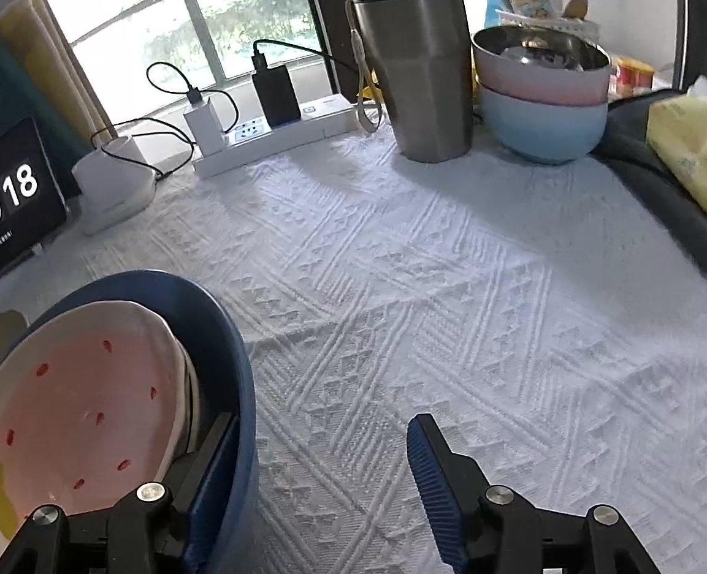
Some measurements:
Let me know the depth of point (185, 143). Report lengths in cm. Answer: In camera coordinates, point (185, 143) has a depth of 42.8 cm.
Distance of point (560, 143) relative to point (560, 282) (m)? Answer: The 3D distance between point (560, 282) and point (560, 143) comes to 0.131 m.
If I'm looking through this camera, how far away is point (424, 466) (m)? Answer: Seen from the camera, point (424, 466) lies at a depth of 0.099 m.
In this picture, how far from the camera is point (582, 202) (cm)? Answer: From the lens, point (582, 202) is about 24.9 cm away.
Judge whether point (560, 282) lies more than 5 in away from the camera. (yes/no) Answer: Yes
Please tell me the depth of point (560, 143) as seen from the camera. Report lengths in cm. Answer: From where the picture was taken, point (560, 143) is about 25.5 cm away.
